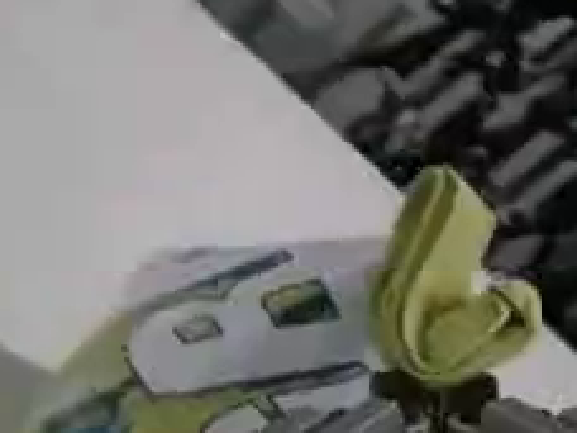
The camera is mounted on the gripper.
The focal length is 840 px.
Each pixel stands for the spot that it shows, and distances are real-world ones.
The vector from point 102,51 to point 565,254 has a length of 1.3 m.
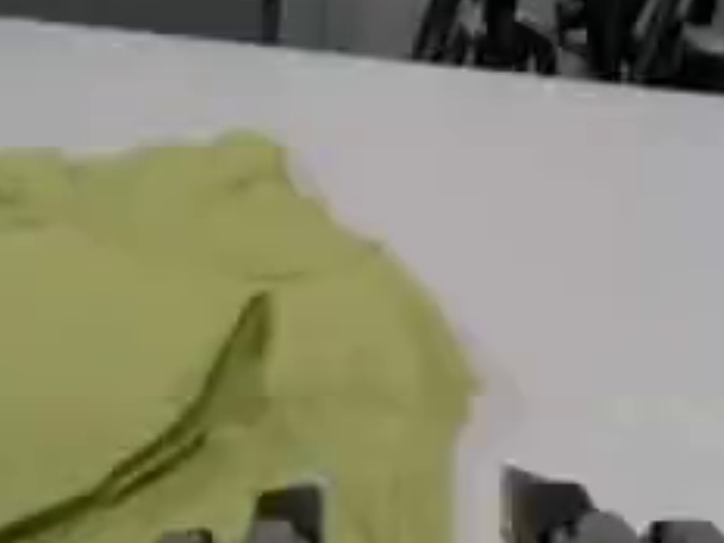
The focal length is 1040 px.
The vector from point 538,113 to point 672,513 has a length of 0.4 m.
